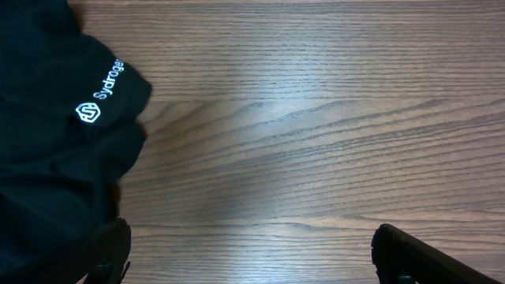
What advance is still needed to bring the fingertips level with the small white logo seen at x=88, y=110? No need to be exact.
Roughly 12 cm ahead of the tips.
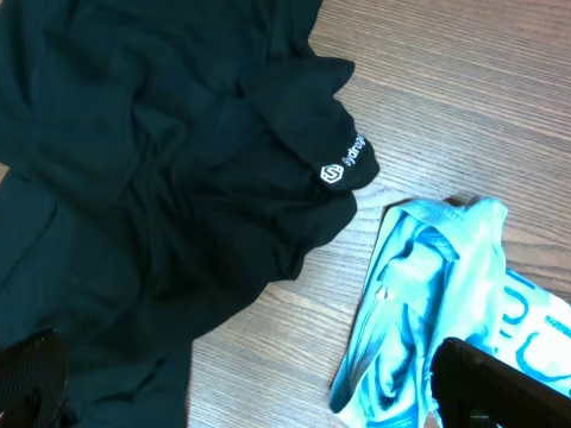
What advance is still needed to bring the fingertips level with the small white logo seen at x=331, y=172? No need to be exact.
Roughly 24 cm ahead of the tips.
